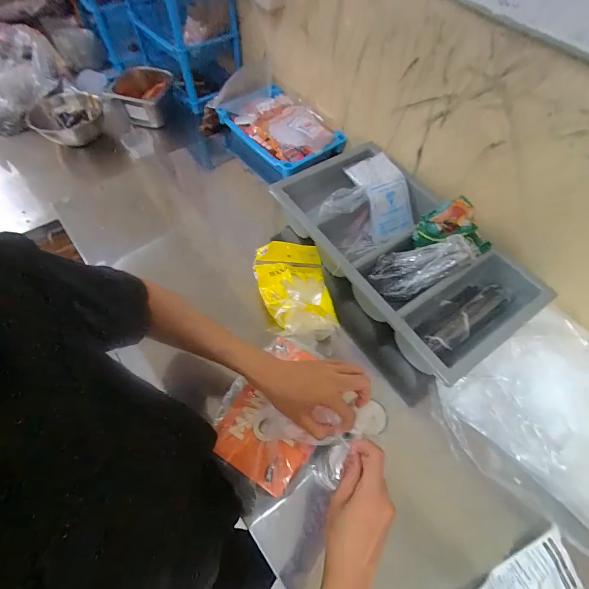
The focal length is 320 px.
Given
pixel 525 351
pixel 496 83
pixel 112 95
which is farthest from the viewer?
pixel 112 95

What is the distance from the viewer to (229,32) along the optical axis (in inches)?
31.51

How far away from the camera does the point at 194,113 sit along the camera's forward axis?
0.963m

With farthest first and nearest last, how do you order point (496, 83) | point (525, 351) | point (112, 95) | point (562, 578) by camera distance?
point (112, 95)
point (525, 351)
point (496, 83)
point (562, 578)

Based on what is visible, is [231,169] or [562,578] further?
[231,169]

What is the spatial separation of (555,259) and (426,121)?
0.359m

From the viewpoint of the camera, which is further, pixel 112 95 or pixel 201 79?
pixel 201 79

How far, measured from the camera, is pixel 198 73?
939 mm

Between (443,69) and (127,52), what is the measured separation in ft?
3.195

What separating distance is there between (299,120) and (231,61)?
31.1 cm

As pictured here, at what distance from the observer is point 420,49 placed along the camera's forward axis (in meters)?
0.574

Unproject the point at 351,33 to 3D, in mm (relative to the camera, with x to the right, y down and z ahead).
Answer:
(119, -545, 673)

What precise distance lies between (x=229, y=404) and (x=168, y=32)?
98.0cm

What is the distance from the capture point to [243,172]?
94.5 cm

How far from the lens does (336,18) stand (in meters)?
0.675

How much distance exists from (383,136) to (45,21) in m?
1.120

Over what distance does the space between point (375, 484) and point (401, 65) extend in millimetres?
733

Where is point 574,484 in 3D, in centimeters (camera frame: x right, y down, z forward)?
(42.0, 28.5, 48.3)

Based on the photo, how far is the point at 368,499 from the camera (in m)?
0.314

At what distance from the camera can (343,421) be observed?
38.4 cm

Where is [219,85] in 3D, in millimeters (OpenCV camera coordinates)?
(-238, -657, 1016)

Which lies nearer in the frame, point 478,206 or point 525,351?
point 525,351

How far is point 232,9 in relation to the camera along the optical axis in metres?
0.737
